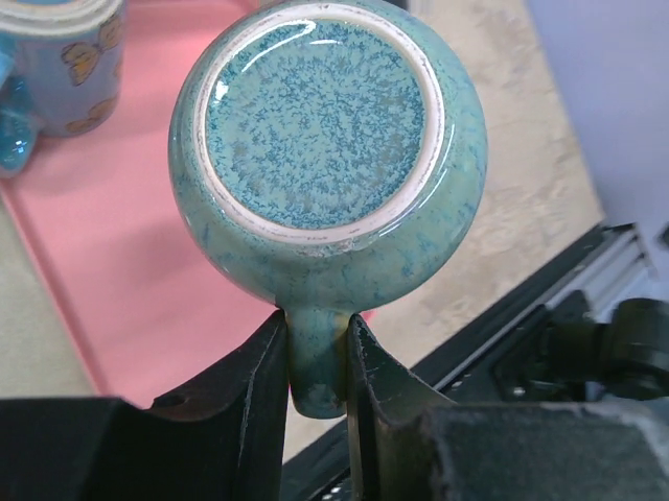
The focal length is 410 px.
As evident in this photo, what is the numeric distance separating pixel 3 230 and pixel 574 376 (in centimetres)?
50.5

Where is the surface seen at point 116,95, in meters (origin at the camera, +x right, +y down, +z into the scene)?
(-0.148, -0.104, 0.265)

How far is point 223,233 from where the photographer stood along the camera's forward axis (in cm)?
10.9

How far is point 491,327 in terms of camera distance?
441 mm

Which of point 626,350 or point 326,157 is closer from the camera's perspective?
point 326,157

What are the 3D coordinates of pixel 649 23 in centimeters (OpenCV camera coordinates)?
(38.9, -29.1, 51.0)

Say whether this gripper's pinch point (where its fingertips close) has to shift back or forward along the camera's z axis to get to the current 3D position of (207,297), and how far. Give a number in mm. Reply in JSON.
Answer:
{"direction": "forward", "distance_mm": 146}

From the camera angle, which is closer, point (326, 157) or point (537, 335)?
point (326, 157)

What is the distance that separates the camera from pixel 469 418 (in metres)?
0.033

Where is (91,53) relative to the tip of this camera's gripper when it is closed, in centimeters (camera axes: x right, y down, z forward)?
(-11.4, -12.2, 4.8)

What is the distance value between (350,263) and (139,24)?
299mm

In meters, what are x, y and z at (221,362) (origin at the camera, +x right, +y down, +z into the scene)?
(-0.028, 0.025, 0.095)

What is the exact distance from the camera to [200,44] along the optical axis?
12.55 inches

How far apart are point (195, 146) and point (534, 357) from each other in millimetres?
454

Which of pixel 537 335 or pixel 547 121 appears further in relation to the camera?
pixel 547 121

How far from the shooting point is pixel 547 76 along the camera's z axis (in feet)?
1.879

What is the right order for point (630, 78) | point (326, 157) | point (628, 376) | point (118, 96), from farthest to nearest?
point (630, 78)
point (628, 376)
point (118, 96)
point (326, 157)

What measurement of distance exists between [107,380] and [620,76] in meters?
0.689

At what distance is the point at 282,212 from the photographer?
106 millimetres

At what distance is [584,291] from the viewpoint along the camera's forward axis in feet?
1.746

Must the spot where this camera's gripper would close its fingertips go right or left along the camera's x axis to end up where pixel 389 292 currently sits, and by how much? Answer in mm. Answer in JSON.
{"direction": "right", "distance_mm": 22}

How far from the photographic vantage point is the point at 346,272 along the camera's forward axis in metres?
0.108

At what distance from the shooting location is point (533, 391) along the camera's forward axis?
448 mm

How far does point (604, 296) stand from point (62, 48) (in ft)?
2.077

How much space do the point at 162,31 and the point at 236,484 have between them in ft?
1.110

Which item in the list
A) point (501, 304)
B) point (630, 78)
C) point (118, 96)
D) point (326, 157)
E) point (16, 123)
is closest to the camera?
point (326, 157)

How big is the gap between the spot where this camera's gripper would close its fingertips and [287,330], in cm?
2.6
